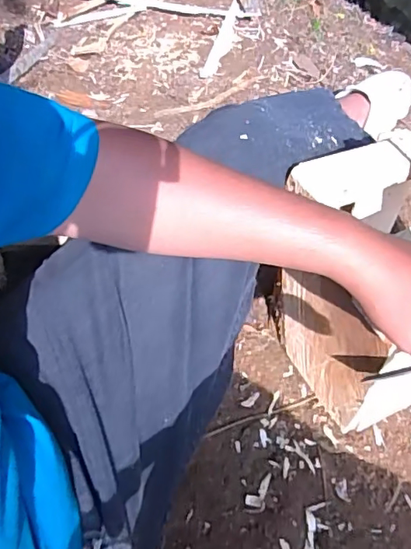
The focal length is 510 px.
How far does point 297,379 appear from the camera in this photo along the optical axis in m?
0.678

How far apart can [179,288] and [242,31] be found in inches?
38.12

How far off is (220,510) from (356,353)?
0.737ft

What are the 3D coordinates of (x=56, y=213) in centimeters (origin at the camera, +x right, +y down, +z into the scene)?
(-9.5, -4.3, 32.9)

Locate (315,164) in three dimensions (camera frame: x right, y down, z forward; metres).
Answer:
(0.114, -0.116, 0.505)

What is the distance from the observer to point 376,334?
48.7 centimetres

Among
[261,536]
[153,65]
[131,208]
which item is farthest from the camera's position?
[153,65]

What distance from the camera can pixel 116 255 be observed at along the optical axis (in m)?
0.447

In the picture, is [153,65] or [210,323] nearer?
[210,323]

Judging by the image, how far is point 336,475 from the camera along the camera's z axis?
61.4 cm

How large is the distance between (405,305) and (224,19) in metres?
1.092

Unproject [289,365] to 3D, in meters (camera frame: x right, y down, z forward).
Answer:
(0.109, 0.105, 0.687)

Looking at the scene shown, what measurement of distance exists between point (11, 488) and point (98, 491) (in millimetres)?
71

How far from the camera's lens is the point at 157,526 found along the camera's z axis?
0.426m

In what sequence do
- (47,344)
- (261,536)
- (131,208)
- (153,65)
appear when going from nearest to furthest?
1. (131,208)
2. (47,344)
3. (261,536)
4. (153,65)

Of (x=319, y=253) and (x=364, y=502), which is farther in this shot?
(x=364, y=502)

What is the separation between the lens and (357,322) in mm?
508

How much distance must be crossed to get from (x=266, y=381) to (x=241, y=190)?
372 millimetres

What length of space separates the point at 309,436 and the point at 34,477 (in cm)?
37.7

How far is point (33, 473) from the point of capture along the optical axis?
1.124 ft

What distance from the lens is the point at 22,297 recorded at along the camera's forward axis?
705mm

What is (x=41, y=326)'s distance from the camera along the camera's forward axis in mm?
436

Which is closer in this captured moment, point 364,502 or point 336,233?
point 336,233
